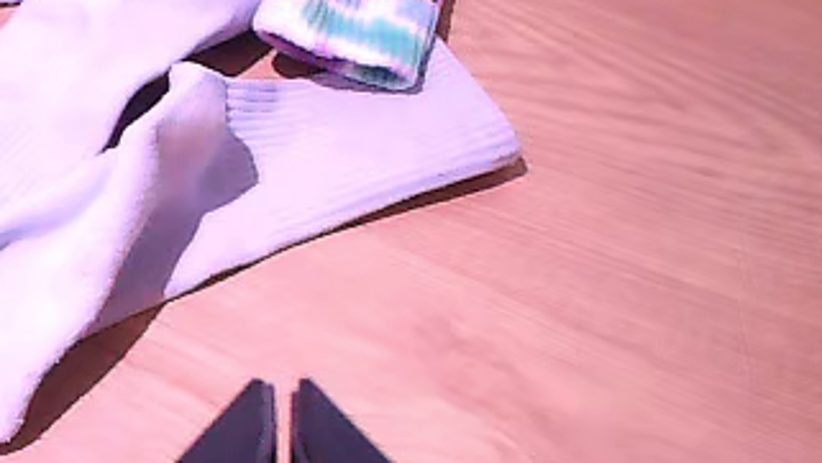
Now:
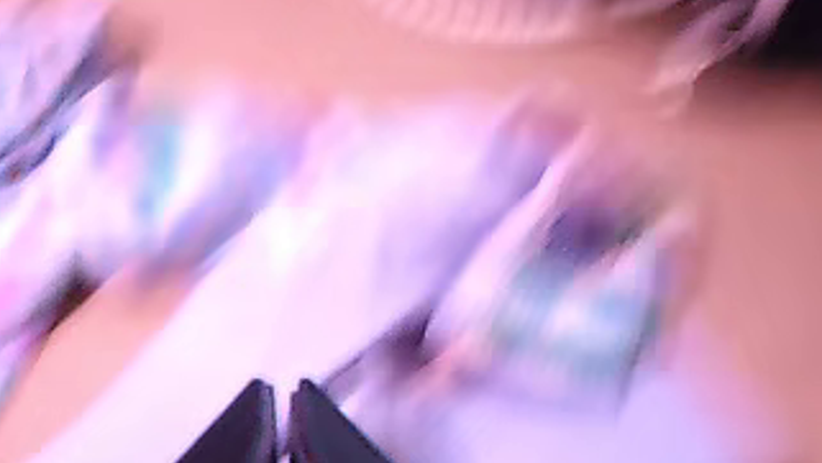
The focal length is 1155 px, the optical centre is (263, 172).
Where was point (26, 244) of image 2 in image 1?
out of view
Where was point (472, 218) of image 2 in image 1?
out of view
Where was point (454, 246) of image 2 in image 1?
out of view
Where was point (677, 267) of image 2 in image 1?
out of view
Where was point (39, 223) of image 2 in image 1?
out of view
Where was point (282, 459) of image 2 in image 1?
on the gripper
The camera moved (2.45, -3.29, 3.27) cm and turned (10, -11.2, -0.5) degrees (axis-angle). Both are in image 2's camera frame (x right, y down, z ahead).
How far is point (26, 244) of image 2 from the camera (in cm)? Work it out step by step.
Same point in image 1: out of view, so can't triangulate
Depth by eye ≈ 42.1 cm
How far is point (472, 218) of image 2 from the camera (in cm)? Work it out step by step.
Same point in image 1: out of view, so can't triangulate
Depth by eye ≈ 38.5 cm
